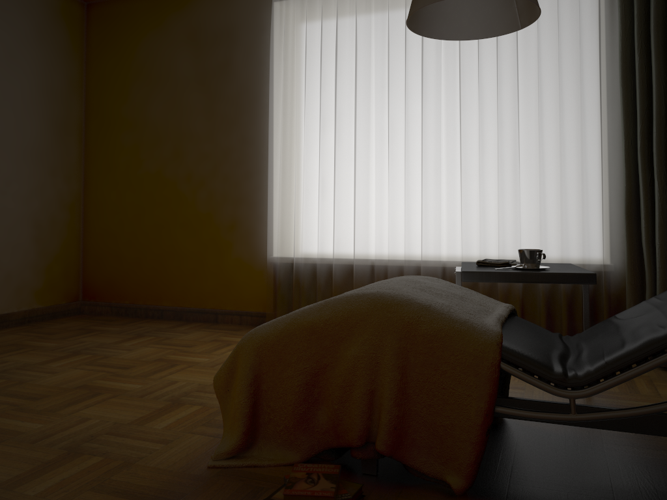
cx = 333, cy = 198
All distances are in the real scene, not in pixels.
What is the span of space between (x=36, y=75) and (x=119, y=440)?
3.18m

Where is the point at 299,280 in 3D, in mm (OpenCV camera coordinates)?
(-218, 532, 3733)

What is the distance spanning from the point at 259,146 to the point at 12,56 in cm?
182

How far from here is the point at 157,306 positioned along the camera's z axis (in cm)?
424

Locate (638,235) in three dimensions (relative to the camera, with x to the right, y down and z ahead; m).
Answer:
(1.57, 0.19, 2.96)

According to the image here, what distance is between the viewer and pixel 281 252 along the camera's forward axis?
3.78 metres

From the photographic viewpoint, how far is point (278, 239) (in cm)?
378

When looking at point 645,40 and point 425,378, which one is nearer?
point 425,378

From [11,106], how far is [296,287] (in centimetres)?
233

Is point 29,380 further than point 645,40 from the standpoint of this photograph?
No

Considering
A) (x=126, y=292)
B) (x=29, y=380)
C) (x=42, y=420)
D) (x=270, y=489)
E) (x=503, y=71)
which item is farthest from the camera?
(x=126, y=292)

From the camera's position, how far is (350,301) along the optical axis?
1683 millimetres

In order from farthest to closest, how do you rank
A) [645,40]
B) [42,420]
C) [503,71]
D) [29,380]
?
[503,71] > [645,40] > [29,380] > [42,420]

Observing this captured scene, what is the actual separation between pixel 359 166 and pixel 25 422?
2.24 metres

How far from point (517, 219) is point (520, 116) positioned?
0.59 m

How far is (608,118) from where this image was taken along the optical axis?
3.11 metres

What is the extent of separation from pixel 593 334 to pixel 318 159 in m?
2.23

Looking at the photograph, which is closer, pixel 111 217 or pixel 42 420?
pixel 42 420

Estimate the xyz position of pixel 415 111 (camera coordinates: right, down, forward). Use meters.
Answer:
(0.51, -0.53, 3.53)

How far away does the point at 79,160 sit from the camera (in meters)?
4.53

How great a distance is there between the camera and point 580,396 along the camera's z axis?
4.78 ft

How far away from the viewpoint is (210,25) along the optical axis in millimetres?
4174

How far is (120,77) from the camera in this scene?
175 inches
